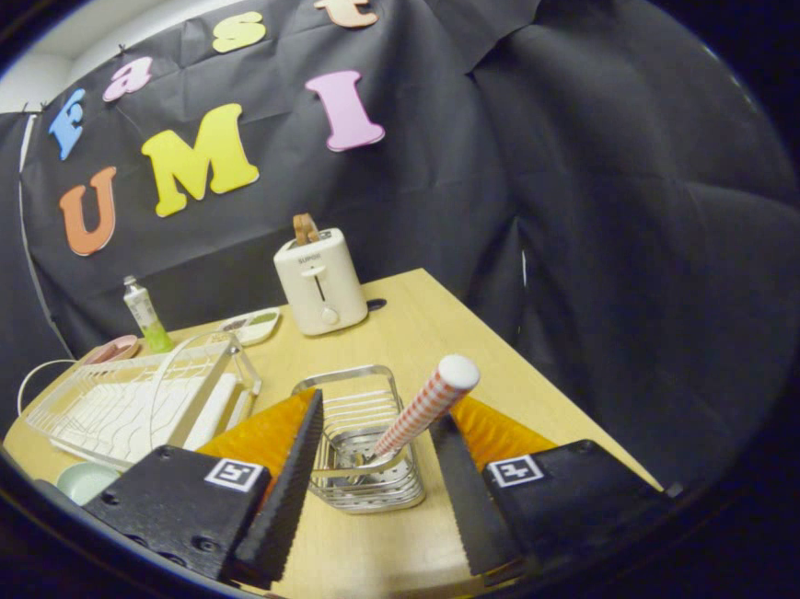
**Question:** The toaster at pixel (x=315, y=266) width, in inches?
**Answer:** approx. 4.7 in

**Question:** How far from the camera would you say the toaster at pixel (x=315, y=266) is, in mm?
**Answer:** approx. 447 mm

